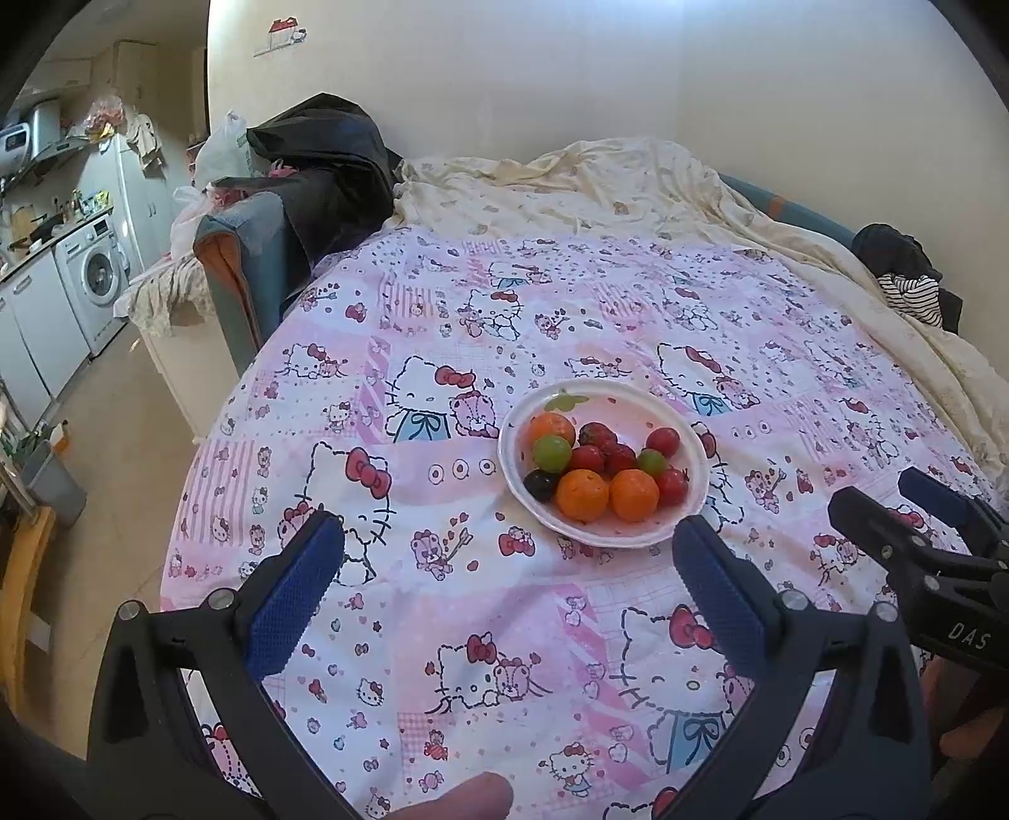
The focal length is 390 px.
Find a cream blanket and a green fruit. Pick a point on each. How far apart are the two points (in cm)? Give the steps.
Cream blanket: at (639, 186), depth ≈ 121.5 cm
Green fruit: at (552, 451), depth ≈ 31.6 cm
Gap in the image plane ≈ 95.9 cm
Depth gap = 121.5 - 31.6 = 89.9 cm
Distance = √(gap in the image plane² + depth gap²) = √(95.9² + 89.9²) = 131.4 cm
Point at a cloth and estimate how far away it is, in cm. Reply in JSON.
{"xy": [467, 641], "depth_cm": 21.3}
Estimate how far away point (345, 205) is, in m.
0.889
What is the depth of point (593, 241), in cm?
83.9
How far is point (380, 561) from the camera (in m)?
0.261
